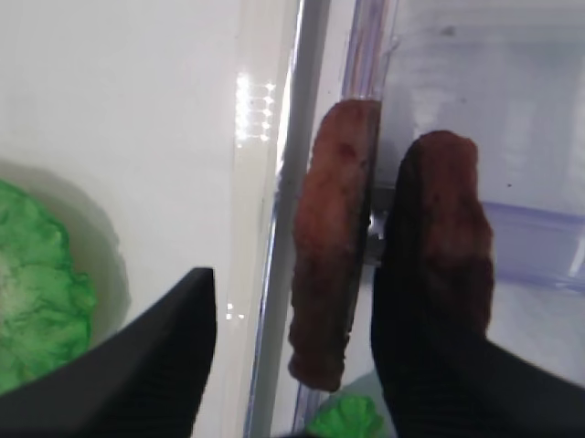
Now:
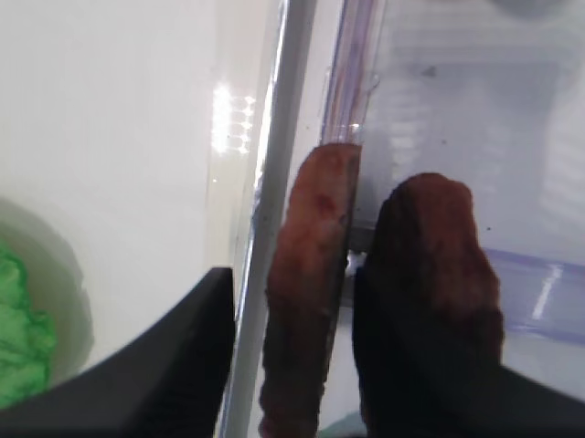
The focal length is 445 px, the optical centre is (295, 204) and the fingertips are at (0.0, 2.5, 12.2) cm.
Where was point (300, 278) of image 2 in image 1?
[323, 218]
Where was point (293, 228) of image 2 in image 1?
[317, 174]
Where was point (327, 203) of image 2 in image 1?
[348, 150]
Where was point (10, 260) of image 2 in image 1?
[52, 224]
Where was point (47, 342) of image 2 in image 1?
[87, 301]
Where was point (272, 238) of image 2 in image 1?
[295, 200]
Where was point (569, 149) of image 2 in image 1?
out of view
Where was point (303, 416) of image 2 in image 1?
[328, 352]
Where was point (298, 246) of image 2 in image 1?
[322, 190]
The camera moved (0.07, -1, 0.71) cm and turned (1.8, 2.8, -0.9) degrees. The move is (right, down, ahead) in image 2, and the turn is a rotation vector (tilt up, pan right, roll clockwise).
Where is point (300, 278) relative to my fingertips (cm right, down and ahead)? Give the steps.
Same point in image 1: (323, 218)
Lens distortion: small
Corrected for the turn = (323, 218) rotated by (-1.8, -2.8, 0.9) degrees = (301, 232)
Disparity in y = 232 - 278 = -46 px
Pixels from centre = 232 - 204 = 28 px
Depth = (focal length · move down - pixels from centre · move ahead) / disparity = (445 · (-1) - 28 · 0.71) / (-46) = (-445 - 19.88) / (-46) = -464.88 / (-46) = 10.1 cm
Right of the camera = (x - centre x) · depth / focal length = (300 - 295) · 10.1 / 445 = 0.1 cm
Down from the camera = (y - centre y) · depth / focal length = (278 - 204) · 10.1 / 445 = 1.7 cm
From the fingertips = (right, down, depth) - fingertips = (0.1, 1.7, 10.1) - (0.0, 2.5, 12.2) = (0.1, -0.8, -2.1) cm
Between the fingers? maybe
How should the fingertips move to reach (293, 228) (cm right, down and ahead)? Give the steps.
Same point in image 1: (317, 174)
Lens distortion: small
Corrected for the turn = (317, 174) rotated by (-1.8, -2.8, 0.9) degrees = (296, 188)
Disparity in y = 188 - 228 = -40 px
Pixels from centre = 188 - 204 = -16 px
Depth = (focal length · move down - pixels from centre · move ahead) / disparity = (445 · (-1) - (-16) · 0.71) / (-40) = (-445 - (-11.36)) / (-40) = -433.64 / (-40) = 10.8 cm
Right of the camera = (x - centre x) · depth / focal length = (293 - 295) · 10.8 / 445 = 0.0 cm
Down from the camera = (y - centre y) · depth / focal length = (228 - 204) · 10.8 / 445 = 0.6 cm
From the fingertips = (right, down, depth) - fingertips = (0.0, 0.6, 10.8) - (0.0, 2.5, 12.2) = (0.0, -1.9, -1.4) cm
Between the fingers? no
